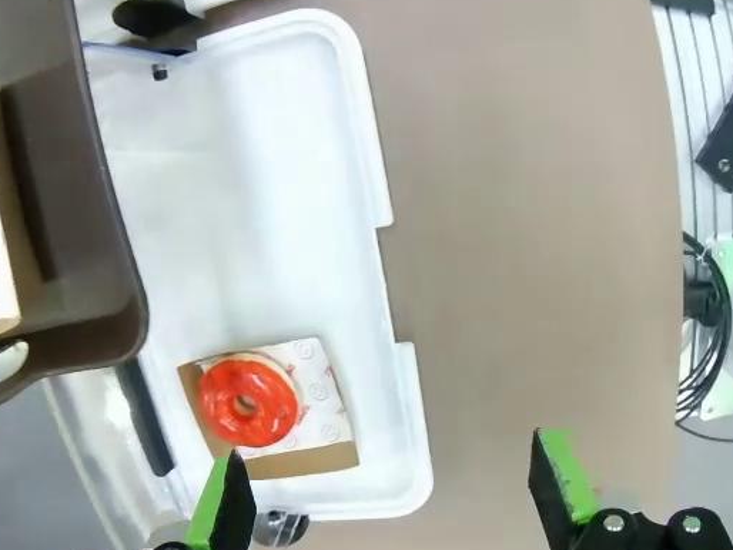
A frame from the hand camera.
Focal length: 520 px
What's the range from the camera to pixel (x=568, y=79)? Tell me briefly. The z-distance from the camera to pixel (x=568, y=79) is 37.8 centimetres.
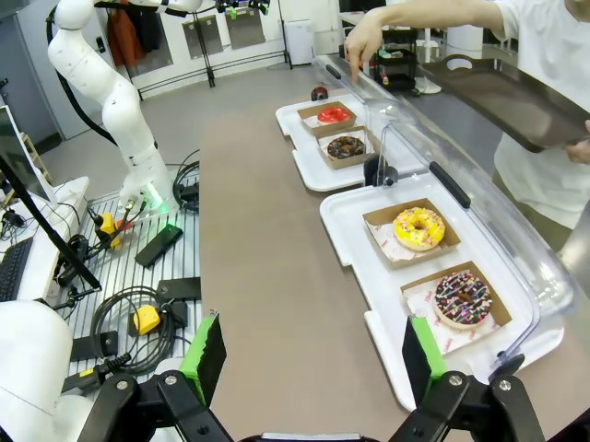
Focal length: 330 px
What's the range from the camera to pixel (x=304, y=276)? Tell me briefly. The z-distance from the camera to pixel (x=304, y=276) is 58.4 centimetres.
